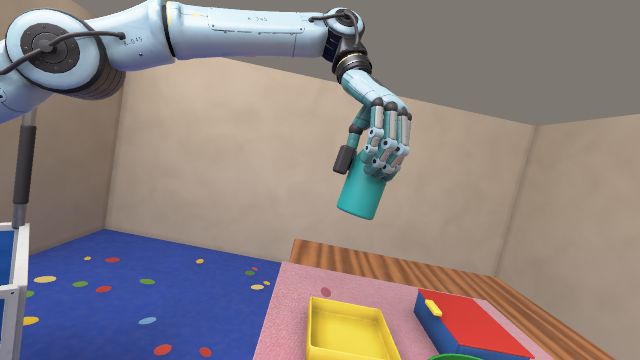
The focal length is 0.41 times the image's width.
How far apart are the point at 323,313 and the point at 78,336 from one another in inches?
59.08

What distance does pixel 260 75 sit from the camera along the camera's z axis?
2526 millimetres

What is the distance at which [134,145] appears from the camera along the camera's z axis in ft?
8.425

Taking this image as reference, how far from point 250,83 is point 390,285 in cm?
226.0

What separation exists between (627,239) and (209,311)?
2.662m

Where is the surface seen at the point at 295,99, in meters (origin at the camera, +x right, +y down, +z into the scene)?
(-0.228, -0.749, 2.553)

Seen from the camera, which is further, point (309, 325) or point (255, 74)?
point (255, 74)

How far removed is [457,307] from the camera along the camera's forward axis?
63.2 centimetres

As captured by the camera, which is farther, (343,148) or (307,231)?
(307,231)

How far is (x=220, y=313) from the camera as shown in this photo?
175.5 cm

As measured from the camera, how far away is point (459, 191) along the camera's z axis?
2668 millimetres

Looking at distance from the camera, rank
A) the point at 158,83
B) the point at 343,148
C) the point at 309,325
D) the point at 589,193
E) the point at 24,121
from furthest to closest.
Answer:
the point at 158,83, the point at 589,193, the point at 24,121, the point at 309,325, the point at 343,148

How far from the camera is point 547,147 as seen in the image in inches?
96.00

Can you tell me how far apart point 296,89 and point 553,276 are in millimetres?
2617

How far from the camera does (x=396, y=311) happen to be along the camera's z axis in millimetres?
678

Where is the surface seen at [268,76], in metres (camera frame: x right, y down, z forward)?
(-0.475, -0.954, 2.528)

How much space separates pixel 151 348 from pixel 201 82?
2.099m

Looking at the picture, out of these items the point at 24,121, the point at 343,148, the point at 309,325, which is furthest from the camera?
the point at 24,121

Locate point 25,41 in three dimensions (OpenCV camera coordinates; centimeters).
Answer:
(-37.9, -17.8, 35.3)

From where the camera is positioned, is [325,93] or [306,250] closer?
[306,250]

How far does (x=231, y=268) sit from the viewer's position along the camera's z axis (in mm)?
2377

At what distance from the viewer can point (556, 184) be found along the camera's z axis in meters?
2.275

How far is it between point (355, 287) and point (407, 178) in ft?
6.730
